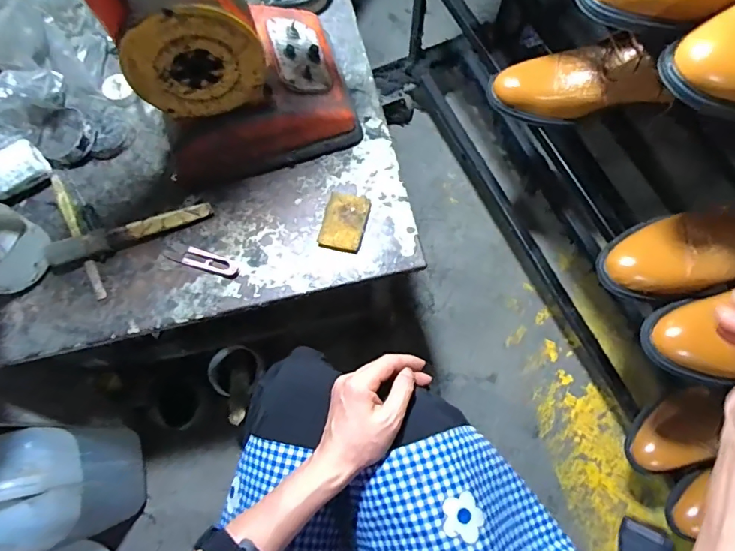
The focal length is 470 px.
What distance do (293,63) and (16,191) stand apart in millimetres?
363

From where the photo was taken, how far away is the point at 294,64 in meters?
0.570

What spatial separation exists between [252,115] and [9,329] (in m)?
0.365

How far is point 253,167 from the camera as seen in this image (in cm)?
61.1

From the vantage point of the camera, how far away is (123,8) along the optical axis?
41.1 cm

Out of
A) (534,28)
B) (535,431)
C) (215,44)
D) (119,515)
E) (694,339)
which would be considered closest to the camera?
(215,44)

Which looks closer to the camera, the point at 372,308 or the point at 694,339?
the point at 694,339

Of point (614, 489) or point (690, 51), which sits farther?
point (614, 489)

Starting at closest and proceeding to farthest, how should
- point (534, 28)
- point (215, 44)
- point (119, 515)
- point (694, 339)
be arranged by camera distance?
point (215, 44) → point (694, 339) → point (119, 515) → point (534, 28)

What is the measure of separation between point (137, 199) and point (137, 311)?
15.4 cm

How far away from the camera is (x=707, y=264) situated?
524 mm

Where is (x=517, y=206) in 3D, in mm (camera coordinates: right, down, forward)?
(330, -152, 1027)

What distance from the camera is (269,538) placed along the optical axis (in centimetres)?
37.1

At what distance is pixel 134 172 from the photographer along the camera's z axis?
616 mm

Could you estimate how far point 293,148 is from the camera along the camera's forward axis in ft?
1.983

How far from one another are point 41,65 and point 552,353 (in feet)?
2.990

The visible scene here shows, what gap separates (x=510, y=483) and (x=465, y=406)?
420mm

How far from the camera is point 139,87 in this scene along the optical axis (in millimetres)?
465

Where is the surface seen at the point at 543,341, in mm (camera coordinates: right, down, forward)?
(344, 130, 913)

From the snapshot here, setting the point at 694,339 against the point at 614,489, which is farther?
the point at 614,489

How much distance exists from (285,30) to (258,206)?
21.5cm

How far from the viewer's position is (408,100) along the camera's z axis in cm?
101.6

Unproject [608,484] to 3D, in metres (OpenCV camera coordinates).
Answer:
(0.430, 0.372, 0.831)
